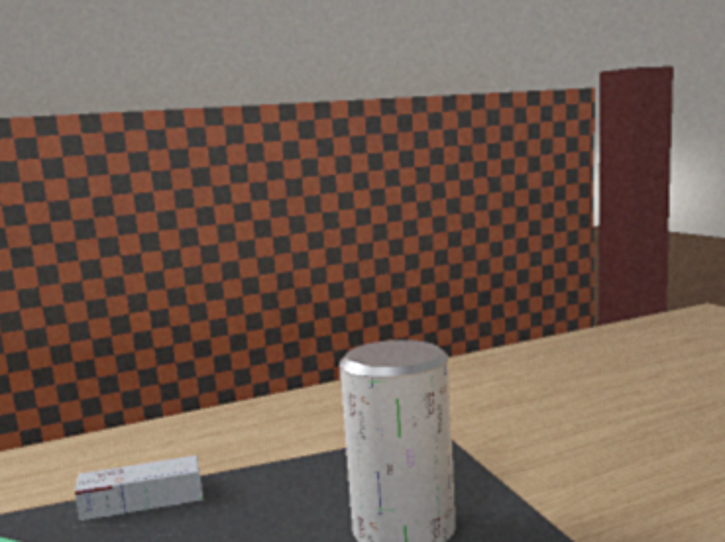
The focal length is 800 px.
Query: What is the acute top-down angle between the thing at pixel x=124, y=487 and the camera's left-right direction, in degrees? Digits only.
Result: 14
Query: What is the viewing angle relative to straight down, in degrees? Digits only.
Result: 80
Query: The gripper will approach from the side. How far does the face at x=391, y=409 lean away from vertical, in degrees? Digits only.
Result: 0
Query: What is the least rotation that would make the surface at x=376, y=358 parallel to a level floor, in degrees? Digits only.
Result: 1
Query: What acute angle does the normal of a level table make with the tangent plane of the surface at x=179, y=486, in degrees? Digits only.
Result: 1
